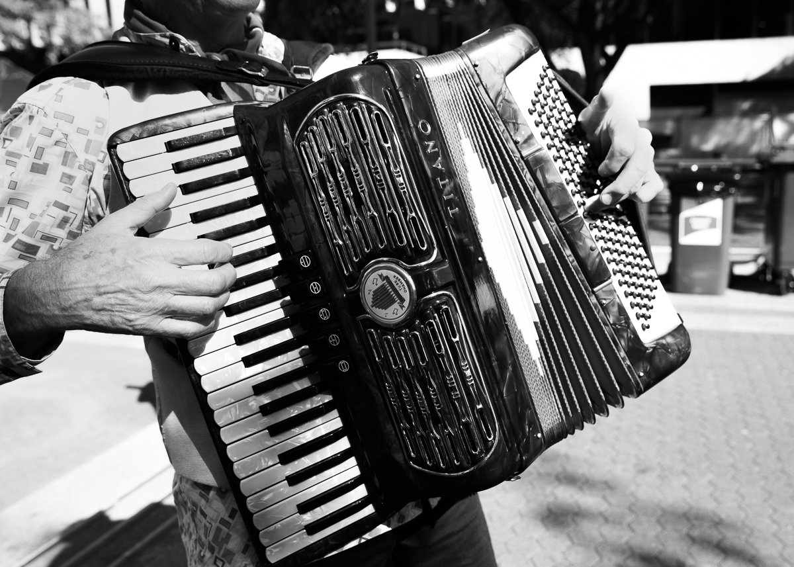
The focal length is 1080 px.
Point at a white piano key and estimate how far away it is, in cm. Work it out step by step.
Position in the image: (202, 193)
Edges: (135, 197), (253, 182)
Apparent span = sqrt((253 - 135)^2 + (197 - 182)^2) = 119 px
True span ≈ 12.2 cm
Distance = focal length * true span / apparent span = 1080 * 12.2 / 119 = 110.7 cm
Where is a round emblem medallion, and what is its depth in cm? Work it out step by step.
Position in the image: (388, 293)
Edges: (377, 262), (398, 324)
Apparent span = sqrt((398 - 377)^2 + (324 - 262)^2) = 65 px
True span ≈ 6.7 cm
Distance = focal length * true span / apparent span = 1080 * 6.7 / 65 = 111.3 cm
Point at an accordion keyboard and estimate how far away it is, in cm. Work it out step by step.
Position in the image: (257, 342)
Edges: (184, 126), (324, 536)
Apparent span = sqrt((324 - 184)^2 + (536 - 126)^2) = 433 px
True span ≈ 45.4 cm
Distance = focal length * true span / apparent span = 1080 * 45.4 / 433 = 113.2 cm
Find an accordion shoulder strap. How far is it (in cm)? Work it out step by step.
Position in the image: (171, 67)
Edges: (35, 76), (323, 57)
Apparent span = sqrt((323 - 35)^2 + (76 - 57)^2) = 289 px
True span ≈ 31.5 cm
Distance = focal length * true span / apparent span = 1080 * 31.5 / 289 = 117.7 cm
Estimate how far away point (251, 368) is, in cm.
112.7
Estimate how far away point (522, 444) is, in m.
1.136
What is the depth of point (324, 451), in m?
1.155
